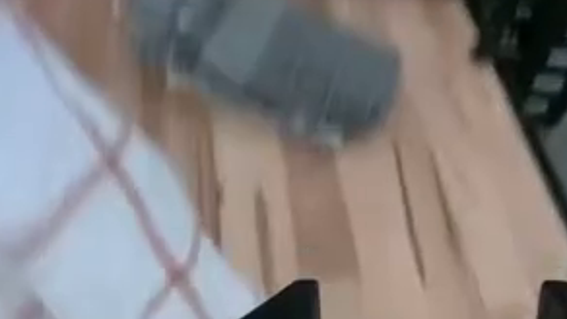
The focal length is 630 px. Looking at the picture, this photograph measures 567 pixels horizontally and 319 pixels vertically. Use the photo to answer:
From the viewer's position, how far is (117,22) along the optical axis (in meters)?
0.576

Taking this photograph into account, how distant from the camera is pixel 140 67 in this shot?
1.783 ft

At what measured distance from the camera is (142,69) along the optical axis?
541mm

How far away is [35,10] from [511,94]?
432 millimetres

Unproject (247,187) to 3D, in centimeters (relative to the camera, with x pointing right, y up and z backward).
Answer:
(-2.5, -2.2, -47.3)

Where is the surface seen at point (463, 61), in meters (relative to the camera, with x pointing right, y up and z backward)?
(0.179, 0.097, -0.613)

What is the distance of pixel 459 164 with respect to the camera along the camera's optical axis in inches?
20.36

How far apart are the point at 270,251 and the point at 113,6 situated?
28.6 centimetres

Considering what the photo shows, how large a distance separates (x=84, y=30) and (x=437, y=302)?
0.369m

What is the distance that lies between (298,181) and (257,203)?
0.039m

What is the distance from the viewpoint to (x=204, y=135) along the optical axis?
50.1 centimetres

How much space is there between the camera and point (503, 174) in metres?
0.517

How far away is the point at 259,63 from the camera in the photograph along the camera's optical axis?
509 millimetres

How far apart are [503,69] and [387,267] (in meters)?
0.284

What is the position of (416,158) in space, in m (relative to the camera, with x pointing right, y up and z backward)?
(0.111, 0.000, -0.516)

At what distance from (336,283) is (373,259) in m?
0.035

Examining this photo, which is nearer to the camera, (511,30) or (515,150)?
(515,150)

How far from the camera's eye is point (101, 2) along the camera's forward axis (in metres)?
0.589

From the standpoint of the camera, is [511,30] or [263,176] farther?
[511,30]

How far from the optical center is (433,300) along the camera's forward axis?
42.7 cm
